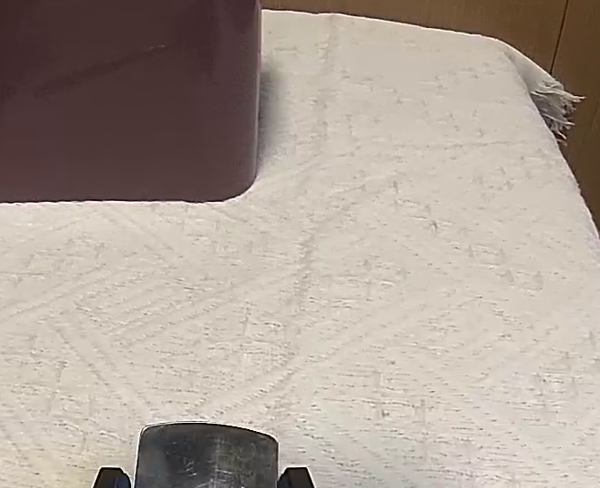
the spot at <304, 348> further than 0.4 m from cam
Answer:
No
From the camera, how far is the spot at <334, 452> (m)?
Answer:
Around 0.144 m
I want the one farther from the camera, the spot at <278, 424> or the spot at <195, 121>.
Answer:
The spot at <195, 121>
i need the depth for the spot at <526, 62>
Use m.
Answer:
Around 0.387 m
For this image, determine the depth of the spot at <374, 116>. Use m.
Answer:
Around 0.274 m
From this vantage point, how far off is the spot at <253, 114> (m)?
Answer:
Around 0.205 m
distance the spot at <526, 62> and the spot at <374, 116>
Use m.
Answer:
Around 0.194 m
